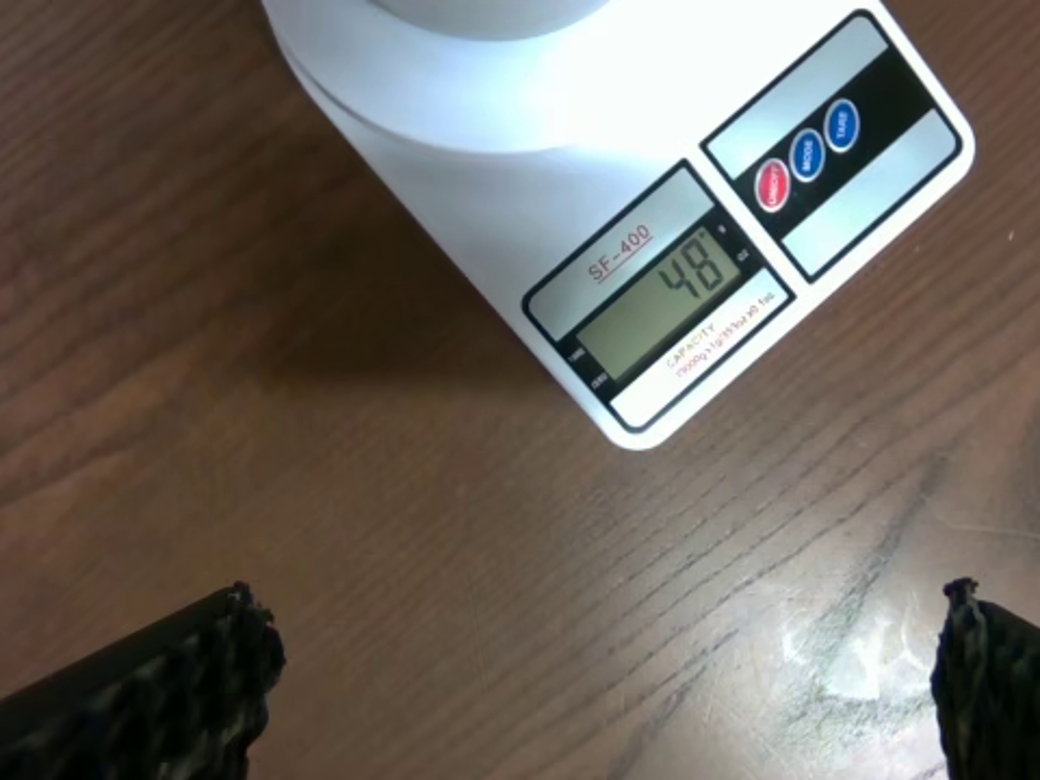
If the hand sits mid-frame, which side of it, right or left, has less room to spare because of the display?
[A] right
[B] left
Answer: A
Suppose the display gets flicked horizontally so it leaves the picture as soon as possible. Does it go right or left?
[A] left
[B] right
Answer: B
